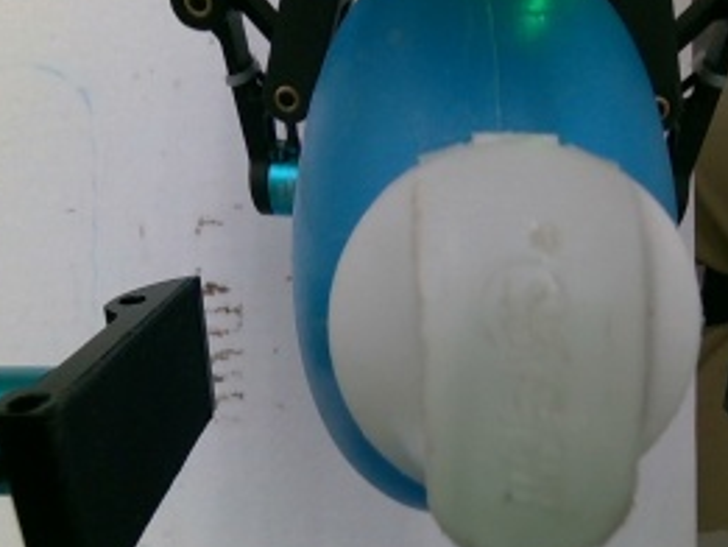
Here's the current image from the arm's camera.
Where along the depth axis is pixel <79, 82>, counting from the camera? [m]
approx. 0.326 m
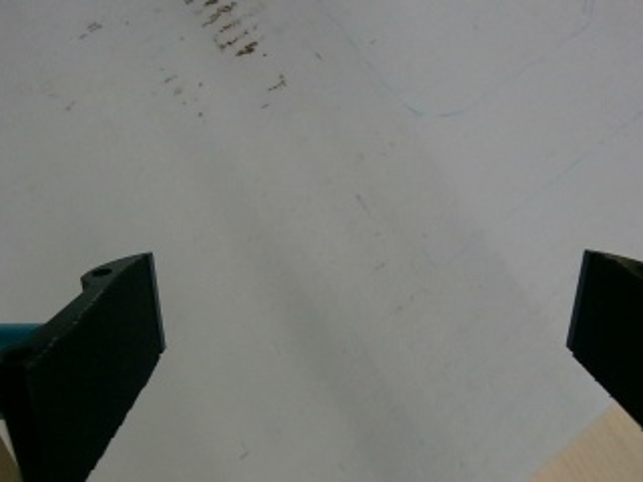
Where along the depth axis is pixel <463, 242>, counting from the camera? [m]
approx. 0.269 m
